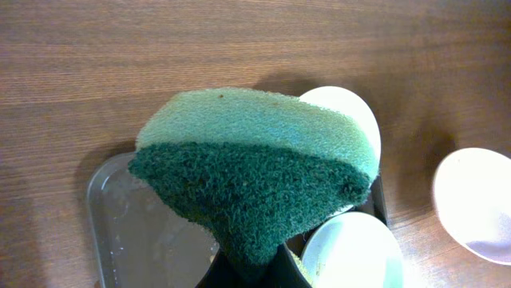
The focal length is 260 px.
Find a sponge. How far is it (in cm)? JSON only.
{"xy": [255, 173], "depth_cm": 6.2}
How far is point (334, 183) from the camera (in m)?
0.066
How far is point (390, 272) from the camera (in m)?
0.419
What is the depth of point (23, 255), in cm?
27.8
